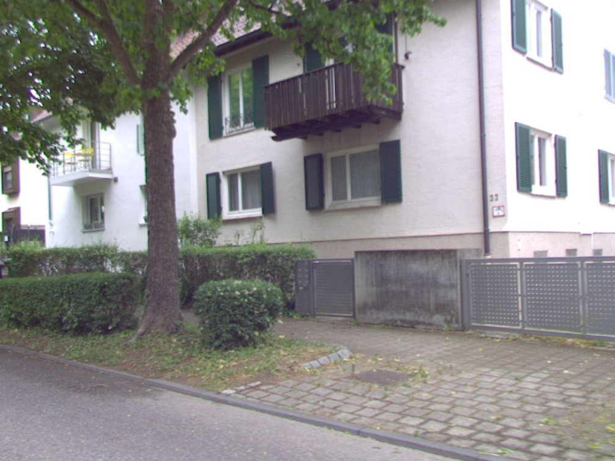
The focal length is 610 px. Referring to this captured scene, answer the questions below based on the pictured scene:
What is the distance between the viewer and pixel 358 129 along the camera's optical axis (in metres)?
14.3

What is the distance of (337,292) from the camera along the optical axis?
36.1 ft

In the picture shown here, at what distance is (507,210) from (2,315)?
9.29 metres

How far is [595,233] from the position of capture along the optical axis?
15219 mm

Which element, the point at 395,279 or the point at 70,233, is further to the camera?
the point at 70,233

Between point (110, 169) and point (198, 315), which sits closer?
point (198, 315)

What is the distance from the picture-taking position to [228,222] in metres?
17.4

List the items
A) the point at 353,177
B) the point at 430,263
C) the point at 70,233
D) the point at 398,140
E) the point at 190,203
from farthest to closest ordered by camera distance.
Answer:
the point at 70,233 > the point at 190,203 > the point at 353,177 > the point at 398,140 > the point at 430,263

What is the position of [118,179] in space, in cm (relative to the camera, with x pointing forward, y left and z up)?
(2130, 658, 171)

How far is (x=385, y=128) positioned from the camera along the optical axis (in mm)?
13739

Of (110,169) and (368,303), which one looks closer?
(368,303)

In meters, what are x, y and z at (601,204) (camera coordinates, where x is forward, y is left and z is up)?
(15.68, -7.68, 0.65)

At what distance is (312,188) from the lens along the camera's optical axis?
15.2 m

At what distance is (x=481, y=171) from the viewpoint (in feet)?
39.8

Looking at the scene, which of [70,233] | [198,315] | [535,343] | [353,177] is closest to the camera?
[198,315]

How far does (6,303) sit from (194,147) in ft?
30.4

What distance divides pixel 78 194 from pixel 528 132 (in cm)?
1737

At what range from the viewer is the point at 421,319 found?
9.66m

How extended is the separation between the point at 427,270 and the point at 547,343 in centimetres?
217

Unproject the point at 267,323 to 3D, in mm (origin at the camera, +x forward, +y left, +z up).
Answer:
(7442, 488, -1112)

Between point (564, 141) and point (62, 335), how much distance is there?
11.2 meters

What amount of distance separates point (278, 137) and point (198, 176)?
478 cm

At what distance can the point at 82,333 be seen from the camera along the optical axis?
9.08m
